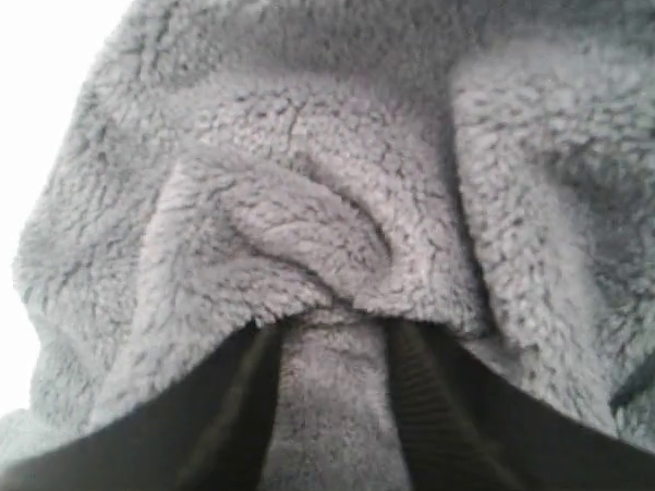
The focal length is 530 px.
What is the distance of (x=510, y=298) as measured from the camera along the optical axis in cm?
9.5

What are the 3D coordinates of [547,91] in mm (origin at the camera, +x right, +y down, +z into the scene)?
(38, -26, 91)

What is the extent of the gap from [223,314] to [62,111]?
3.15 inches

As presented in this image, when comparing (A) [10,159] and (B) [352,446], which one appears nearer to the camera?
(B) [352,446]

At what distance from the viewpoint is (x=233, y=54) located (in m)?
0.098

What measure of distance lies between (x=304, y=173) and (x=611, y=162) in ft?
0.177

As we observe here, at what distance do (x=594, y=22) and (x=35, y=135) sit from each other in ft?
0.442

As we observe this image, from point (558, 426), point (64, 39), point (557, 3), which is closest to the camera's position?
point (558, 426)

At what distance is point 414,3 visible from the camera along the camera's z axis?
91 mm

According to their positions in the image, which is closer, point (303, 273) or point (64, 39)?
point (303, 273)

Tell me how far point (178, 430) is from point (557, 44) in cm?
8.7

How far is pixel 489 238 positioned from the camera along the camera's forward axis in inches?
3.76

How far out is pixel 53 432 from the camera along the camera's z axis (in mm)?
136

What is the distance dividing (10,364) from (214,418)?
5.00 inches

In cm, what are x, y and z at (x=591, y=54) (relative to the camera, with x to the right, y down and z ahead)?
(4.6, -3.3, 9.3)

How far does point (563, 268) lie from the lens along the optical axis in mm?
97

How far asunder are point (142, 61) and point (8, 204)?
0.081 m

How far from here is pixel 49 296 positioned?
0.386 ft

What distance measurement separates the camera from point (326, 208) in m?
0.100

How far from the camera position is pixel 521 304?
95 millimetres

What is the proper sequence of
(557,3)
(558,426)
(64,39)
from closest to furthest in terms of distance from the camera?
(558,426) → (557,3) → (64,39)

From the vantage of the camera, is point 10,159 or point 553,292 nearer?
point 553,292

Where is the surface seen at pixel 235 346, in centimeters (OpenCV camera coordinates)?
(-1.6, 1.8, 9.4)
